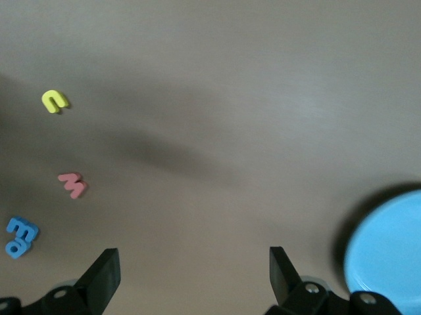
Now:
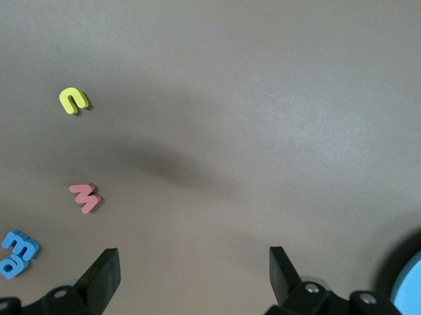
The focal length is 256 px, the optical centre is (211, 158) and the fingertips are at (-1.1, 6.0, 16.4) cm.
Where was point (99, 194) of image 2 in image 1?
[85, 181]
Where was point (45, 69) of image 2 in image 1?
[27, 75]
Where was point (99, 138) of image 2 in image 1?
[80, 132]
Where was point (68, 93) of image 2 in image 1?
[49, 95]
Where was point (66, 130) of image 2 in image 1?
[50, 127]
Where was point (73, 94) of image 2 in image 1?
[53, 96]
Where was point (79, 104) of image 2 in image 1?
[59, 104]
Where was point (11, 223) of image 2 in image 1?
[12, 210]
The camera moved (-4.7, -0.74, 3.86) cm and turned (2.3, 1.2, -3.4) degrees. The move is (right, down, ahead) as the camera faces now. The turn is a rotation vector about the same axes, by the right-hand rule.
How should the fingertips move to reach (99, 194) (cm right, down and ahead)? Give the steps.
Match in image 1: (85, 181)
Lens distortion: small
Corrected for the turn = (85, 181) rotated by (-2.3, -1.2, 3.4) degrees = (76, 184)
Shift in x = 76 - 99 = -23 px
Pixels from centre = 76 - 211 = -135 px
Depth = (focal length * move right - pixels from centre * move ahead) / shift = (256 * (-4.7) - (-135) * 3.86) / (-23) = (-1203.2 - (-521.1)) / (-23) = -682.1 / (-23) = 29.7 cm
Right of the camera ~ -13.2 cm
Down from the camera ~ 4.2 cm
From the fingertips = (right, down, depth) - fingertips = (-13.2, 4.2, 29.7) - (-1.1, 6.0, 16.4) = (-12.1, -1.8, 13.3) cm
Between the fingers? no
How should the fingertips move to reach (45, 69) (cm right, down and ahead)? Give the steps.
Match in image 1: (27, 75)
Lens distortion: small
Corrected for the turn = (27, 75) rotated by (-2.3, -1.2, 3.4) degrees = (26, 74)
Shift in x = 26 - 45 = -19 px
Pixels from centre = 26 - 211 = -185 px
Depth = (focal length * move right - pixels from centre * move ahead) / shift = (256 * (-4.7) - (-185) * 3.86) / (-19) = (-1203.2 - (-714.1)) / (-19) = -489.1 / (-19) = 25.7 cm
Right of the camera ~ -17.0 cm
Down from the camera ~ -9.0 cm
From the fingertips = (right, down, depth) - fingertips = (-17.0, -9.0, 25.7) - (-1.1, 6.0, 16.4) = (-15.9, -15.0, 9.3) cm
Between the fingers? no
